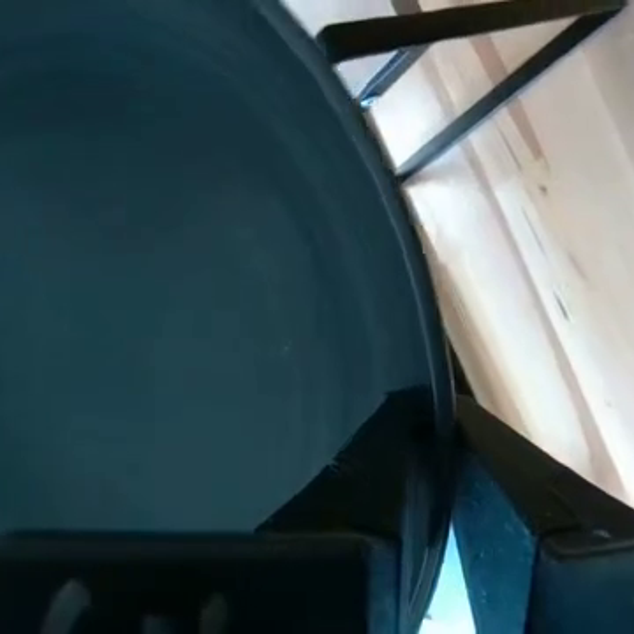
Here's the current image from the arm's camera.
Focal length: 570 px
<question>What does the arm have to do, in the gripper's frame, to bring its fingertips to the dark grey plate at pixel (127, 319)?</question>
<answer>7.4 centimetres left / 0.7 centimetres up / 3.7 centimetres forward</answer>
